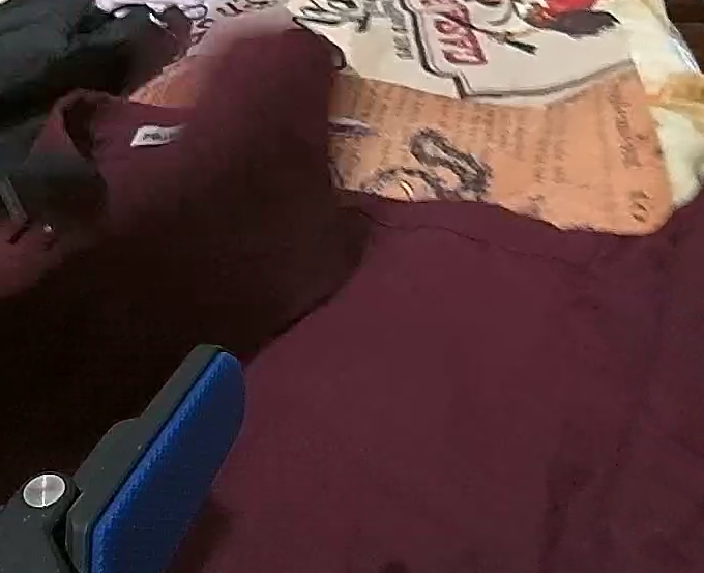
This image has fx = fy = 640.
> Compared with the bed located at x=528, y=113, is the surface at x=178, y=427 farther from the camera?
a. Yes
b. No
b
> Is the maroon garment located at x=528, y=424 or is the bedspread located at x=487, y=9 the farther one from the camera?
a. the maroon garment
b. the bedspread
b
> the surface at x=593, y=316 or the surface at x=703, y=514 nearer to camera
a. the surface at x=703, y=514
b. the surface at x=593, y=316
a
